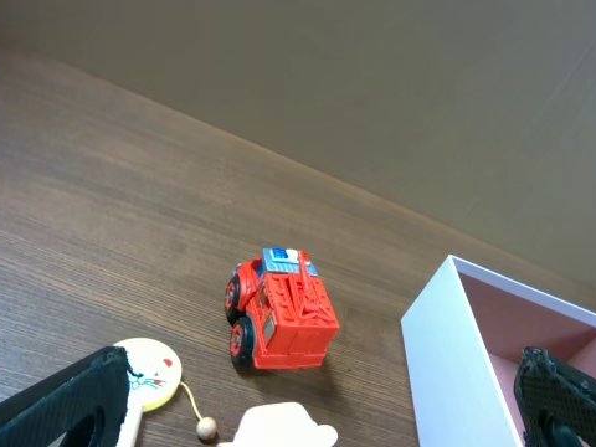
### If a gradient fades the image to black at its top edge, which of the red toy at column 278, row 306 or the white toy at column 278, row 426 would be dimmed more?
The red toy.

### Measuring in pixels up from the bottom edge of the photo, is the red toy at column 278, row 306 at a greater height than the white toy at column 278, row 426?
Yes.

